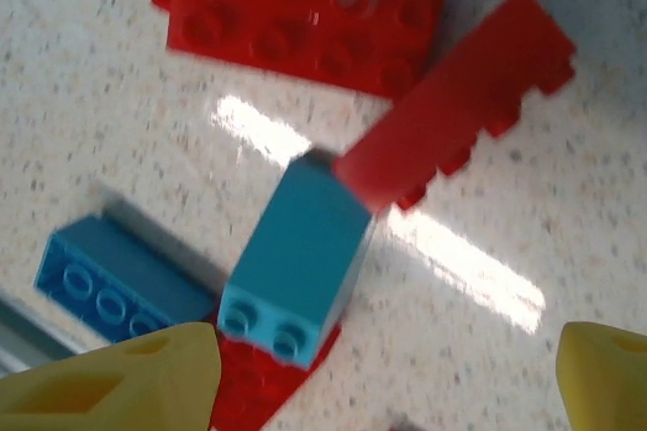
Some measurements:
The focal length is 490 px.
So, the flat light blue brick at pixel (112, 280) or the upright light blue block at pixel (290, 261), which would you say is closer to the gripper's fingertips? upright light blue block
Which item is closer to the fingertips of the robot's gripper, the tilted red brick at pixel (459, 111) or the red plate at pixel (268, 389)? tilted red brick
